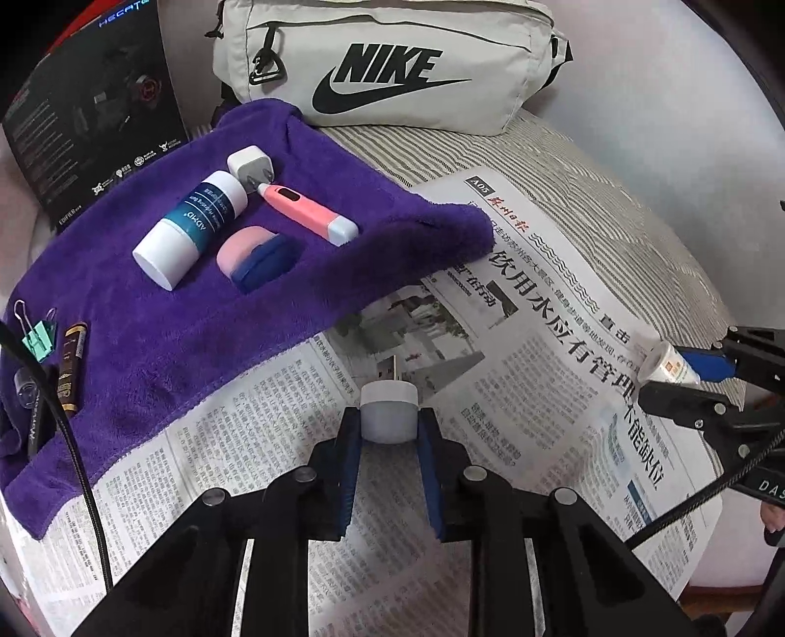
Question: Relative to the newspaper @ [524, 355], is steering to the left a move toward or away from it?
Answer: away from

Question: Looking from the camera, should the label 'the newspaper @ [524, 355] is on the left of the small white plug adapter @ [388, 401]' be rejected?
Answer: yes

